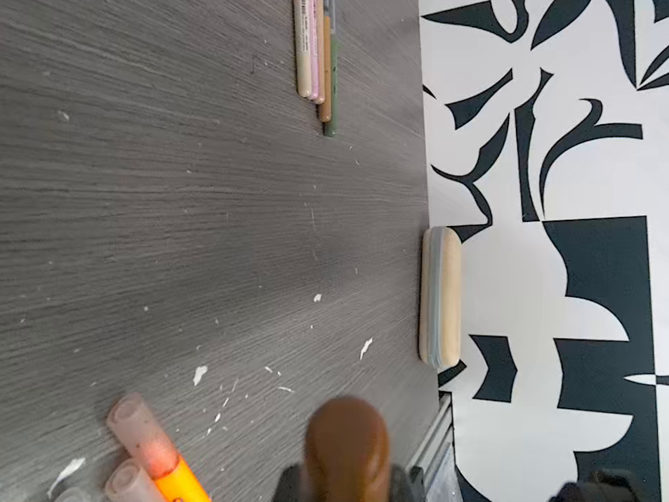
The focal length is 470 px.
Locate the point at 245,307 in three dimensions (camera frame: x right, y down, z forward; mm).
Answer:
(-53, 31, 286)

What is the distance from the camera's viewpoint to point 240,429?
0.280m

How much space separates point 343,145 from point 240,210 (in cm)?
17.0

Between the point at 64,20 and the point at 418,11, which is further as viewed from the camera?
the point at 418,11

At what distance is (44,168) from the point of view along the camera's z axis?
17.5cm

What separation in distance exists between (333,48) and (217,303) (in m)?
0.231

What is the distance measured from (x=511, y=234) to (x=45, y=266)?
2.202 ft

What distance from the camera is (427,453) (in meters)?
0.643

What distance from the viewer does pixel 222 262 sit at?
26.8 cm

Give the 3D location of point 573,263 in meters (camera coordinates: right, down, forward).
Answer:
(0.353, 0.015, 0.693)

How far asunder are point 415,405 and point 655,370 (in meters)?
0.347

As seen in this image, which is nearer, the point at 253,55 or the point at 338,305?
the point at 253,55

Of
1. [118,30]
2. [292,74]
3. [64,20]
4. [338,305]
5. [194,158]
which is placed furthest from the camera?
[338,305]

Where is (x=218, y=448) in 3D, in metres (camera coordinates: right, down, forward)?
(-0.063, 0.100, 0.262)

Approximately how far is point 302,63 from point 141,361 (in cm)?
22.8

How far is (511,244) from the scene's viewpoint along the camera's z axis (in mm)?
728

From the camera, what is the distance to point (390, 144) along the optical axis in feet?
1.828

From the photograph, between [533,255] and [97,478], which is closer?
[97,478]

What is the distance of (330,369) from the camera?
39.0 cm

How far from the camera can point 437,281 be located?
2.046 ft

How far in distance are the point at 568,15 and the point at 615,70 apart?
0.338 feet

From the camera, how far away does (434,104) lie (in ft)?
2.504

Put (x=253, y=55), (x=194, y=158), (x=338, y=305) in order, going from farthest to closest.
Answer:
(x=338, y=305)
(x=253, y=55)
(x=194, y=158)
